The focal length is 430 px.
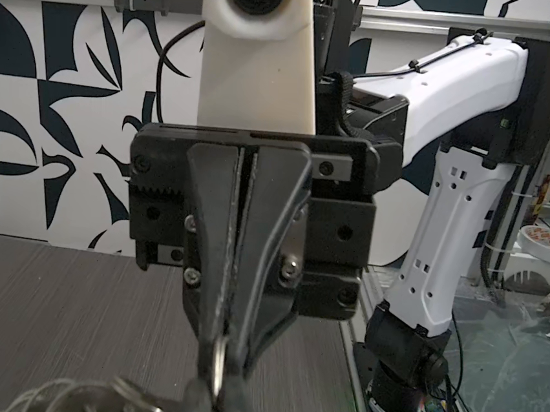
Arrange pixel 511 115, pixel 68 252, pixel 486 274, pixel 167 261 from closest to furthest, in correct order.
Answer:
pixel 167 261 < pixel 511 115 < pixel 68 252 < pixel 486 274

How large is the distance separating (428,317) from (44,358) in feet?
1.64

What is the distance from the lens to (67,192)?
0.83m

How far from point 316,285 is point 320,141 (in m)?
0.06

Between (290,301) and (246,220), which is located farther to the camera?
(290,301)

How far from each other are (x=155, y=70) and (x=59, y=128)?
0.729ft

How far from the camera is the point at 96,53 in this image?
717mm

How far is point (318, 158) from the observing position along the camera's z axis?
0.580ft

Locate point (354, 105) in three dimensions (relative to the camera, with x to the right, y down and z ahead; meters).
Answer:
(0.055, -0.068, 0.316)

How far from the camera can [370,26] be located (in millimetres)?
703

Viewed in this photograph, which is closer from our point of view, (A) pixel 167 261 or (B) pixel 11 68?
(A) pixel 167 261

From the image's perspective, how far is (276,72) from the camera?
164 millimetres

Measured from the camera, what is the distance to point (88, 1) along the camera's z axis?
0.66 m

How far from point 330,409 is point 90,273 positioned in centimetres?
44.7

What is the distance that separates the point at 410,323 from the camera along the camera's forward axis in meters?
0.54

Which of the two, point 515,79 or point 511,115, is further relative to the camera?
point 511,115

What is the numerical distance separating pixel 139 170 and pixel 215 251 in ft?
0.20

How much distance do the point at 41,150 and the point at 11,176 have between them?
9.0cm

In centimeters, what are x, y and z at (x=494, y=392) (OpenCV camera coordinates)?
(29.6, 23.7, 68.4)

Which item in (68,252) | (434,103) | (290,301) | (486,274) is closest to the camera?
(290,301)

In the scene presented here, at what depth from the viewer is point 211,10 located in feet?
0.43

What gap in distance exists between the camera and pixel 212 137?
166 millimetres

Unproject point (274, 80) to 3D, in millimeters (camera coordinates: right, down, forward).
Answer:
(-1, -46, 166)
